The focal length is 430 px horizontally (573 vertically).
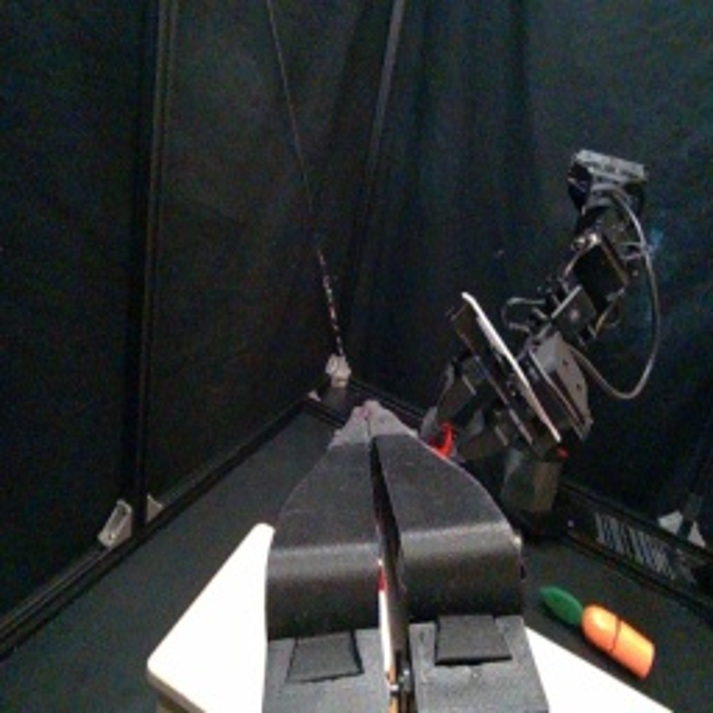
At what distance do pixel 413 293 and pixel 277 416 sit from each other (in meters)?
0.31

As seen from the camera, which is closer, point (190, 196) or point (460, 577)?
point (460, 577)

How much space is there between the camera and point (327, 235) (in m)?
0.67

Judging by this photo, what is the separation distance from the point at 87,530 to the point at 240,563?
188 millimetres

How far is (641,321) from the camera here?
671 mm

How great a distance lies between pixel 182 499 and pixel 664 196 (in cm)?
74.1

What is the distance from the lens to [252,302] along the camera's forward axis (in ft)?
1.73

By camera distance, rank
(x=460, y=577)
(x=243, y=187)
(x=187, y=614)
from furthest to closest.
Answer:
(x=243, y=187)
(x=187, y=614)
(x=460, y=577)

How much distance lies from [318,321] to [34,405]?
0.44 m

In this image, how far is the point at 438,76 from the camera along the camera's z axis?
72.1cm

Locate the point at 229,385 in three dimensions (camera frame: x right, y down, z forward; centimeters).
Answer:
(-15.7, 2.5, 52.1)

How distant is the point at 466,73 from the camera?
706mm

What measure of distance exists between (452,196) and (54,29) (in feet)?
1.94

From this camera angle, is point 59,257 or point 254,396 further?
point 254,396

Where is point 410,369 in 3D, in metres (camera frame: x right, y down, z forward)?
(0.097, 0.016, 0.805)

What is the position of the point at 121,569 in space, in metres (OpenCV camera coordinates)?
(-0.216, 0.144, 0.387)

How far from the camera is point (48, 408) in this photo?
321 millimetres

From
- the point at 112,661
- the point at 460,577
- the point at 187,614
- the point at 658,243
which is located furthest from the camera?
the point at 658,243

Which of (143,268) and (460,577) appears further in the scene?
(143,268)

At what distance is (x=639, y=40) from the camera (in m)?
0.63

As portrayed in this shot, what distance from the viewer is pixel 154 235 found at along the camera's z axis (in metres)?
0.36

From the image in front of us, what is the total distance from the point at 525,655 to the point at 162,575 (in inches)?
15.79

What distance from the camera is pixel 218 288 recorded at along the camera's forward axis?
0.46 meters
